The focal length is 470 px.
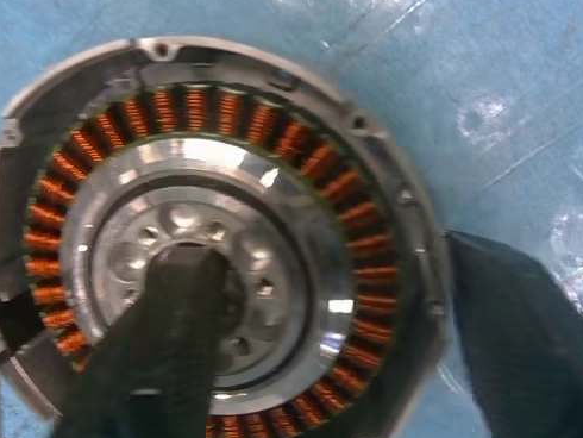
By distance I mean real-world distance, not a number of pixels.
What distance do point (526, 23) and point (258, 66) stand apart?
5.5cm

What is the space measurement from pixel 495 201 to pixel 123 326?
82mm

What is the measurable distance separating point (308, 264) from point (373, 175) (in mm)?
21

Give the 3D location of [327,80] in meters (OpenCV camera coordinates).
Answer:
(0.008, -0.030, 0.102)

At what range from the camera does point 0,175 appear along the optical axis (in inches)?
3.89

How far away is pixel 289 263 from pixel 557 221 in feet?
0.20

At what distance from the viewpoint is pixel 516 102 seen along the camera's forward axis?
9.9 centimetres

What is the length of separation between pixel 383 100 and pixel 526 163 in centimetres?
3.4

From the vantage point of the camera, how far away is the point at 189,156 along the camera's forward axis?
0.293 feet

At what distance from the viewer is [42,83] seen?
0.10 metres

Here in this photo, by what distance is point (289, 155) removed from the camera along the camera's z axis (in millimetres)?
89

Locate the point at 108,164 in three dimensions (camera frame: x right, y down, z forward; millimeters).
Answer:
(-36, -11, 92)

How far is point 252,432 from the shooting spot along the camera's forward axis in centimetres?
10.5

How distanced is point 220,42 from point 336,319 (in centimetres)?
5.9

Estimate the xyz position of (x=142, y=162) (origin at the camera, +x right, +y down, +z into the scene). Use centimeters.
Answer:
(-2.9, -1.1, 9.1)

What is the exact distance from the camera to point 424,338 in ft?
0.32

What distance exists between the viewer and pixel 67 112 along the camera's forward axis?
9.9 centimetres

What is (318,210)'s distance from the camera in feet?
0.29
